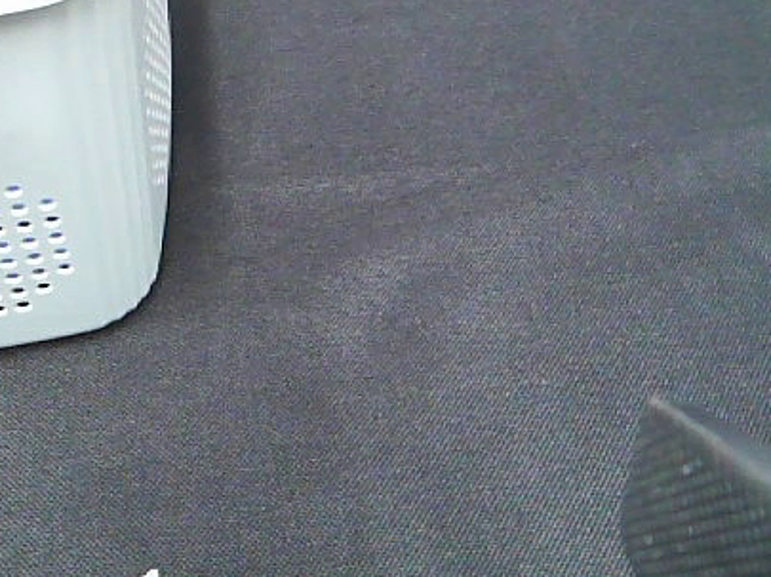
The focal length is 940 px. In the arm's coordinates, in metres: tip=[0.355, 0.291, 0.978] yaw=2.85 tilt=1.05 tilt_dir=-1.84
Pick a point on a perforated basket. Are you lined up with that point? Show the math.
Perforated basket: pixel (63, 134)
Where the gripper would land if lowered vertically: below the picture
Gap right in the picture: about -0.068 m
Gap up in the picture: about 0.176 m
Picture right, in the arm's axes = (cos(yaw), sin(yaw)) = (cos(2.85), sin(2.85)) = (-0.958, 0.287)
Picture up, in the arm's axes = (-sin(yaw), cos(yaw)) = (-0.287, -0.958)
Move = gap right * picture right + gap up * picture up = -0.068 * (-0.958, 0.287) + 0.176 * (-0.287, -0.958) = (0.015, -0.188) m
New position = tip + move = (0.355, 0.291) + (0.015, -0.188) = (0.370, 0.103) m
Length of the move = sqrt(0.015^2 + (-0.188)^2) = 0.189 m
Lined up (within 0.02 m)? 0.189 >= 0.02, so no
